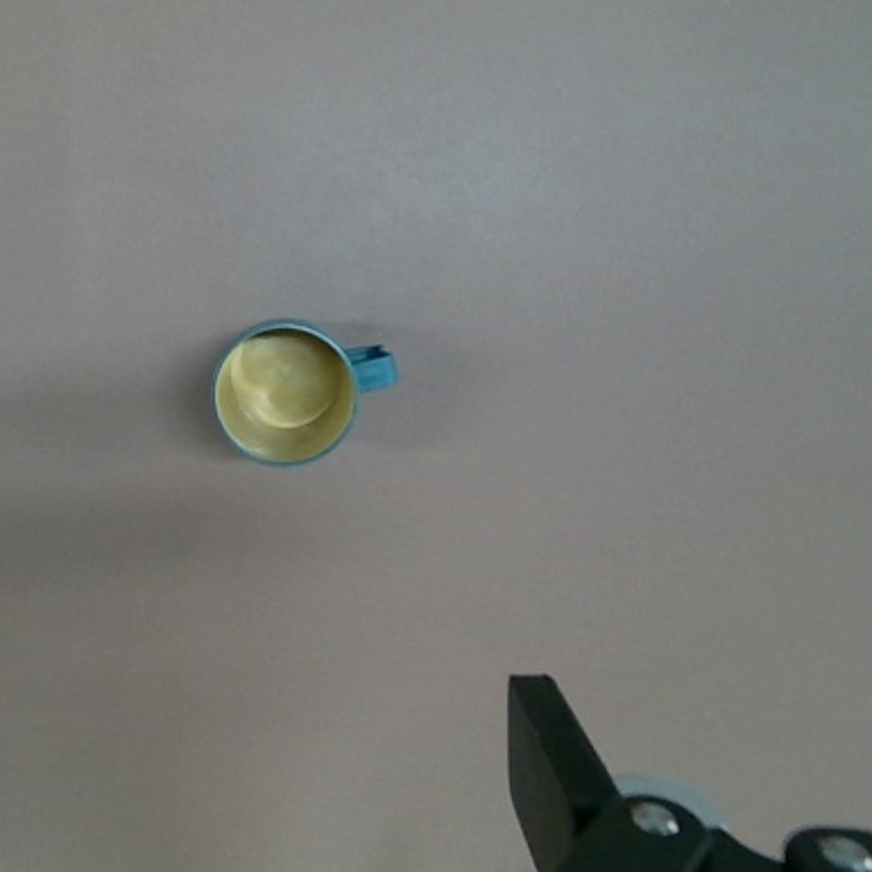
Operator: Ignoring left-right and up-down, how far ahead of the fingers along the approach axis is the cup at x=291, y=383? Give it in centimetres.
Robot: 40.2
